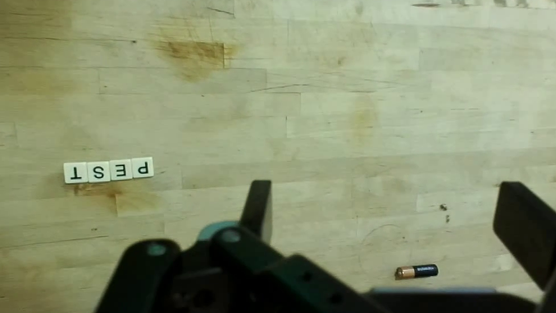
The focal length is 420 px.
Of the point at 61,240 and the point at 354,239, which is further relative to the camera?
the point at 354,239

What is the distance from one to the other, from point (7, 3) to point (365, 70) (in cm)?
32.0

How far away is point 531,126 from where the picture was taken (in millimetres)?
490

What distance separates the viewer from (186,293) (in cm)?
11.3

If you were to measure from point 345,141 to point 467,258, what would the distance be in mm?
232

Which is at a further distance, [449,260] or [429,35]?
[449,260]

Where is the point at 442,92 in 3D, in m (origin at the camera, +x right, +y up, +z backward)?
(0.183, 0.071, -0.454)

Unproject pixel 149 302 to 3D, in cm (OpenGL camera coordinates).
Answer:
(-2.7, -3.1, -9.1)

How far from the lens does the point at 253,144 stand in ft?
1.38

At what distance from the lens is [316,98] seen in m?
0.42

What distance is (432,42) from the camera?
438 mm

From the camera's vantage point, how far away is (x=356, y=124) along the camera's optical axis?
440mm

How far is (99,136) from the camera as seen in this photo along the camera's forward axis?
1.278 feet

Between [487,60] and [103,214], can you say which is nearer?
[103,214]

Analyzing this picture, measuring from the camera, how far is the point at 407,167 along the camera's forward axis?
46.6cm

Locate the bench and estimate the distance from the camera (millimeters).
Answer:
[334, 129], 436 millimeters

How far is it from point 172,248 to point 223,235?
0.01 meters

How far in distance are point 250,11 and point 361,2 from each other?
0.367 ft
